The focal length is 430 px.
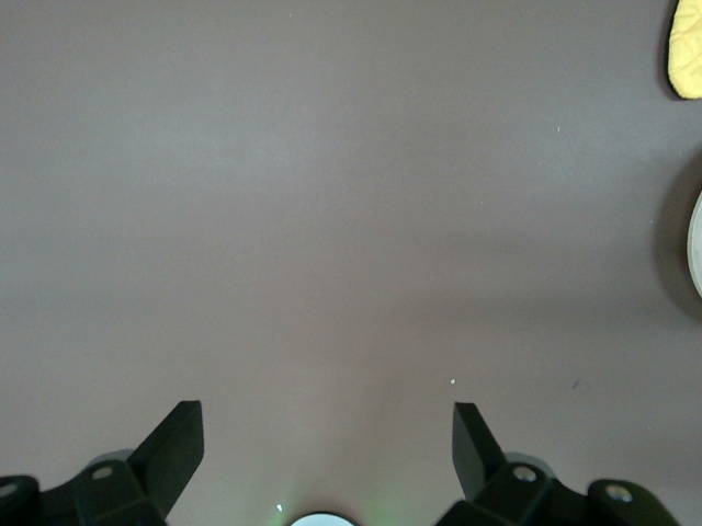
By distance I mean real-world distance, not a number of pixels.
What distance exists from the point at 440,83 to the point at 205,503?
0.76m

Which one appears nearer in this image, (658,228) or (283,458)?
(658,228)

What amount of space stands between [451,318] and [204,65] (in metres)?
0.51

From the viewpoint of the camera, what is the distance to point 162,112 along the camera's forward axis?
1.968 ft

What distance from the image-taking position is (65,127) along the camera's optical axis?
1.999 feet

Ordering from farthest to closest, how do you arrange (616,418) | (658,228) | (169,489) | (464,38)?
(616,418) > (658,228) > (464,38) > (169,489)

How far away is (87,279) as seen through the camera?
2.136ft

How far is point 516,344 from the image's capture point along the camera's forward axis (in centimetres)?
64.1

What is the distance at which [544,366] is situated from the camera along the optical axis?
25.42 inches

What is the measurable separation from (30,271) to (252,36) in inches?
19.33

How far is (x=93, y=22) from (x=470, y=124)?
538mm

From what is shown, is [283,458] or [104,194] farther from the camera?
[283,458]

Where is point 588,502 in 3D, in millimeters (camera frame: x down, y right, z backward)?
(56, 55, -100)

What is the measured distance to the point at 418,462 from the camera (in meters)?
0.68

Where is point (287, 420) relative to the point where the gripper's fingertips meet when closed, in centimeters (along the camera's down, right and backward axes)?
(18.3, -9.6, -51.6)

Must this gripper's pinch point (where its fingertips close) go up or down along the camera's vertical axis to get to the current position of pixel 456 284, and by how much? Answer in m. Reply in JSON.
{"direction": "up", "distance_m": 0.038}

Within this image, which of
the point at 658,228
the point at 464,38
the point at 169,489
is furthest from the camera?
the point at 658,228

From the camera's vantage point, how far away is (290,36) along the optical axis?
0.57 m

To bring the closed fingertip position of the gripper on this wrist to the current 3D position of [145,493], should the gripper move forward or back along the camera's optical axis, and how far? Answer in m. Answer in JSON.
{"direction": "back", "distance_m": 0.055}

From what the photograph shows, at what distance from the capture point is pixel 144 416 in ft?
2.27

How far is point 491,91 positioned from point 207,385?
0.61 metres

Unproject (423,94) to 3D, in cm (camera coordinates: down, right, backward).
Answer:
(-23.7, 9.5, -57.9)

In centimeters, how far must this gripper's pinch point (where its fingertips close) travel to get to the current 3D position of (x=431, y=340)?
50.0

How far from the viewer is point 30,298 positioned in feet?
2.17

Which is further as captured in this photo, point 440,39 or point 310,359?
point 310,359

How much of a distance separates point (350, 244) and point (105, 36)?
44.6 centimetres

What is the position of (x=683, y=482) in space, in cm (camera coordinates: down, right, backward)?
(34.0, 52.1, -66.9)
